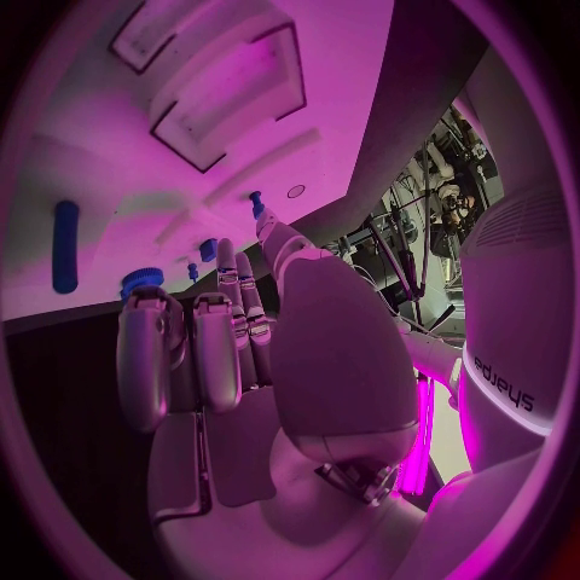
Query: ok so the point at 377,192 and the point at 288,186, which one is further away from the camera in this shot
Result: The point at 377,192, I'd say.
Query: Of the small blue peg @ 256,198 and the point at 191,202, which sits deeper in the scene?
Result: The small blue peg @ 256,198 is the more distant one.
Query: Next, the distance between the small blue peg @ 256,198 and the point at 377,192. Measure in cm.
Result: About 30.1 centimeters apart.
